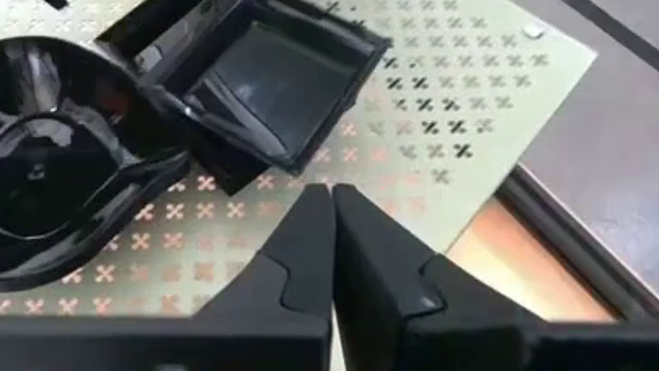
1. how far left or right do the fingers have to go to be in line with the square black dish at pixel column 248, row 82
The TCP must translate sideways to align with the square black dish at pixel column 248, row 82, by 22 millimetres to the left.
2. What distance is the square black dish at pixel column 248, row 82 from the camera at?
From the viewpoint of this photo, the square black dish at pixel column 248, row 82 is 200 millimetres away.
